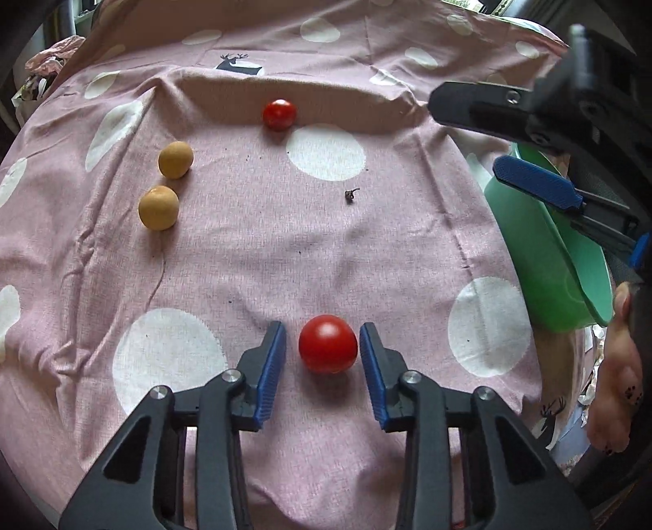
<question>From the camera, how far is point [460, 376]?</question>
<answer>13.0 cm</answer>
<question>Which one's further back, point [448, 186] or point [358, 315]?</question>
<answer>point [448, 186]</answer>
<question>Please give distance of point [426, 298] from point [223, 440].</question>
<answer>13.9 cm</answer>
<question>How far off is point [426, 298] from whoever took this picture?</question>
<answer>15.2 cm</answer>
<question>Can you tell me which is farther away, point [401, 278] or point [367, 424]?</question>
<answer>point [401, 278]</answer>
